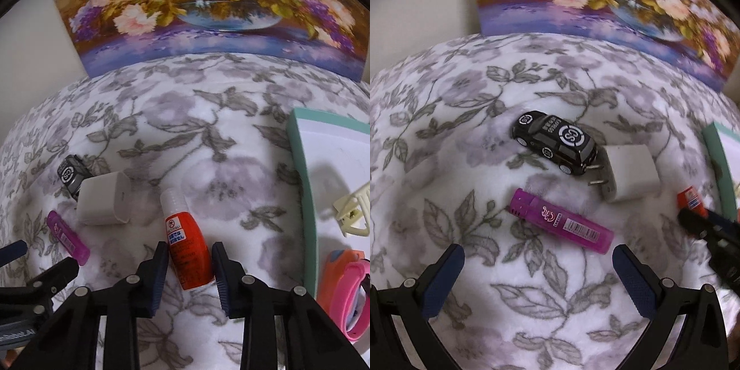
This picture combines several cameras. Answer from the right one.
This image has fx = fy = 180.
- sensor-to-car at (555, 142) distance: 124 millimeters
- camera range to the lighter at (560, 221): 120 millimeters
- point (624, 62) vs point (498, 149) closest: Point (498, 149)
- point (398, 171) depth beyond point (406, 268): 28 millimeters
- point (643, 254) depth: 128 millimeters
- point (597, 188) depth (from camera): 140 millimeters
- depth at point (481, 139): 139 millimeters
